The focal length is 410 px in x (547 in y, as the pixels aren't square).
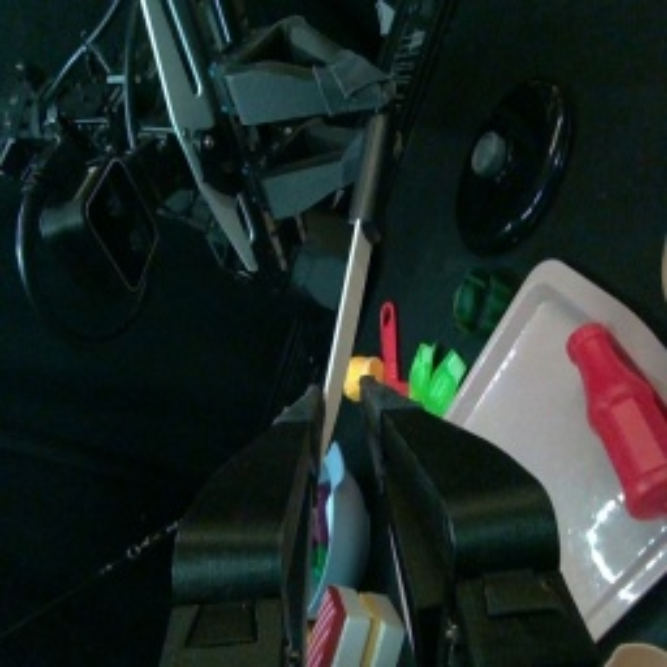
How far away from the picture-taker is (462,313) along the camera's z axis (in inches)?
13.97

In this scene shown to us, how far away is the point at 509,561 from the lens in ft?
0.234

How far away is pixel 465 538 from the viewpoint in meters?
0.071

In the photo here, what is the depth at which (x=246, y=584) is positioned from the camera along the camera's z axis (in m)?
0.069

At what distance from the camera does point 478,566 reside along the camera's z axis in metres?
0.071

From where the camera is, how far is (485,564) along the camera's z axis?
7.1cm

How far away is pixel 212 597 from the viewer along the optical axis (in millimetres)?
69

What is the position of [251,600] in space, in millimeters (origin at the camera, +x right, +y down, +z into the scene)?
(-14, 34, 69)

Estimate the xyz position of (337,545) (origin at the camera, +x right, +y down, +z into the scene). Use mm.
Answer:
(3, 153, 398)

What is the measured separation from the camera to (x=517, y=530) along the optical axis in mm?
71

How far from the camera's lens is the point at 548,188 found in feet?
1.012
